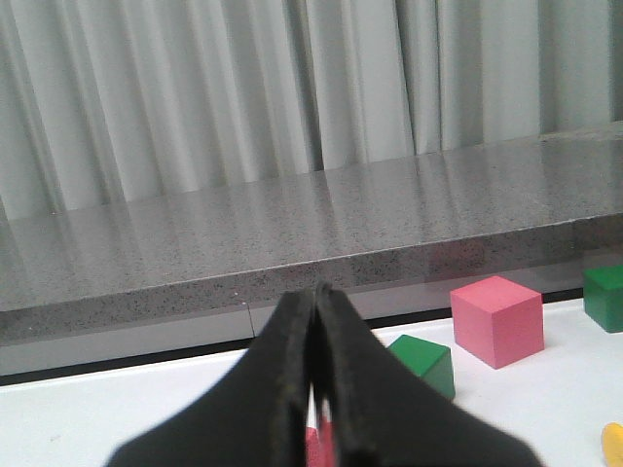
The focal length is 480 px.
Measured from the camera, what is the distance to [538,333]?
0.46m

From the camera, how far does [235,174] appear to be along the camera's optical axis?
1.17 meters

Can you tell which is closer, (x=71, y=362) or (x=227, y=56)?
(x=71, y=362)

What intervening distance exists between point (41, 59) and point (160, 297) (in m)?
0.81

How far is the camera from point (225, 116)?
3.724 feet

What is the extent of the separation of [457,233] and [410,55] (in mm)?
660

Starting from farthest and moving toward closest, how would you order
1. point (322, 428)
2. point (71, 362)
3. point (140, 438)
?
point (71, 362) → point (322, 428) → point (140, 438)

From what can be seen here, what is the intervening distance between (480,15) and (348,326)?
1.12 metres

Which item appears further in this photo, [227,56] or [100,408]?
[227,56]

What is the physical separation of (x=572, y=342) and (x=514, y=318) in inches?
3.00

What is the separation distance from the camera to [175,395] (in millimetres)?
496

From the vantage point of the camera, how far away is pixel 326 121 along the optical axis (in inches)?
43.69

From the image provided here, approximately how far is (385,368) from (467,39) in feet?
3.64

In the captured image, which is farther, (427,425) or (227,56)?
(227,56)

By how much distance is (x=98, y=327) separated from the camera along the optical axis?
557 mm

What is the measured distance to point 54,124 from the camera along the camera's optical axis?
1.11 metres

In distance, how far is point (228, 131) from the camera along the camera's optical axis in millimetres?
1144

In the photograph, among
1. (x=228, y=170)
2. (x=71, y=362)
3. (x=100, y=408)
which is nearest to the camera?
(x=100, y=408)

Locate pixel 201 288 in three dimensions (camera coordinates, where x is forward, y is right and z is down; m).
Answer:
(0.543, -0.126, 0.087)

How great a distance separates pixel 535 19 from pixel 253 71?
2.033 ft

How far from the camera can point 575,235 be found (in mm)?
525

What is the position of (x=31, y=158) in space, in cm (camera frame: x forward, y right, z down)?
(116.0, -67.6, -13.0)

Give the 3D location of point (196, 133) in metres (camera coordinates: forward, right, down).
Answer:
(1.137, -0.276, -0.186)
